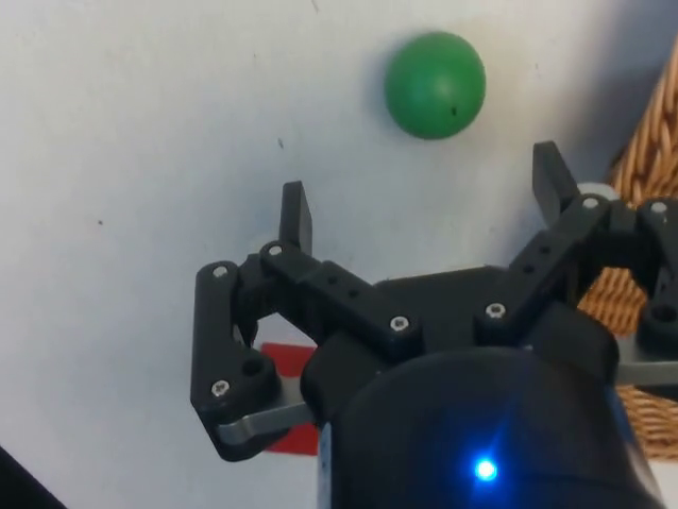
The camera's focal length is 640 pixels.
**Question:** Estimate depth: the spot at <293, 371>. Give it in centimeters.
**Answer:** 40.3 centimeters.

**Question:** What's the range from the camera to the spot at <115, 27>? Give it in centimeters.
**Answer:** 28.8 centimeters.

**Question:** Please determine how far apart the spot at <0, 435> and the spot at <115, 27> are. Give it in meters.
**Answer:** 0.346 meters.

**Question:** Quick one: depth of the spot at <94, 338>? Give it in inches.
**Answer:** 16.4 inches.

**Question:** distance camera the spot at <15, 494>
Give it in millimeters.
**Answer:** 536 millimeters.

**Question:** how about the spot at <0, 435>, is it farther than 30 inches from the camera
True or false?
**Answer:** False.

